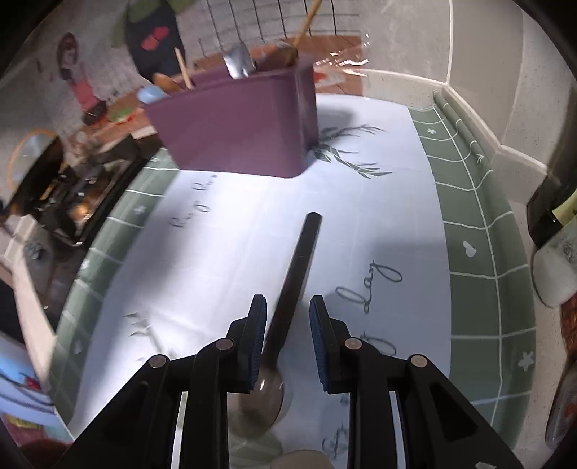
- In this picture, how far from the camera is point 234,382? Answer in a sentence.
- The range from the camera to point 234,382 is 6.5 cm.
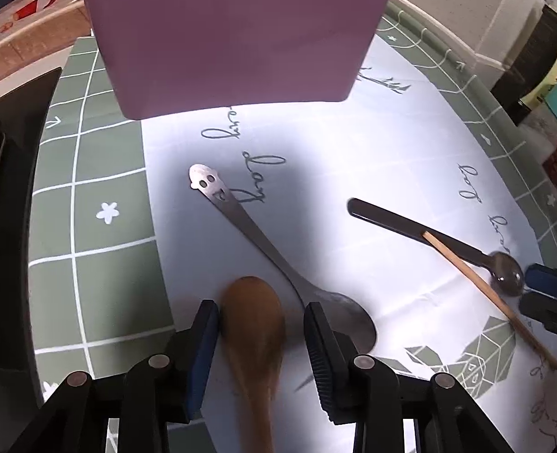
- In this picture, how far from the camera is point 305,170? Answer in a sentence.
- The range from the camera to point 305,170 is 17.0 cm.
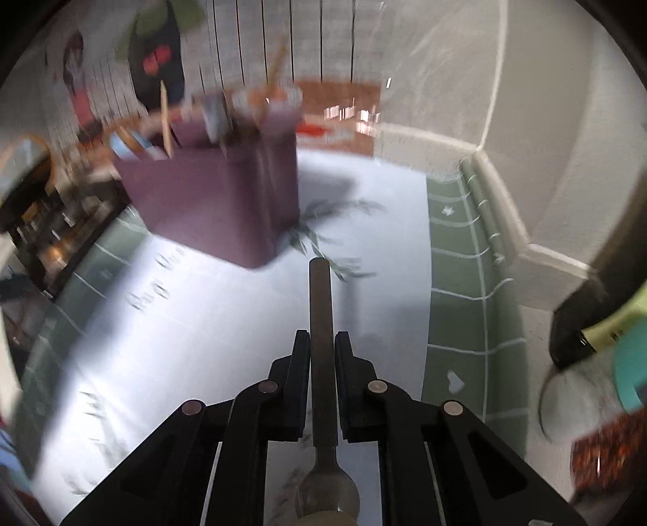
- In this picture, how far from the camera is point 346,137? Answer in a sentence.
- The range from the camera to point 346,137 is 30.6 cm.
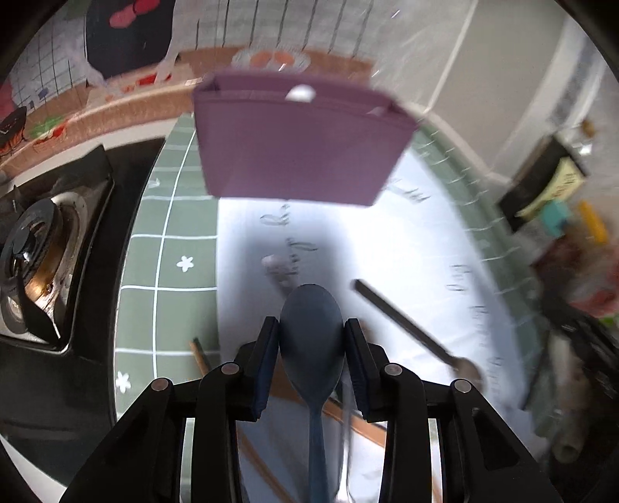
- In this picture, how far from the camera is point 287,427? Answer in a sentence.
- The range from the camera to point 287,427 is 12.6 cm.
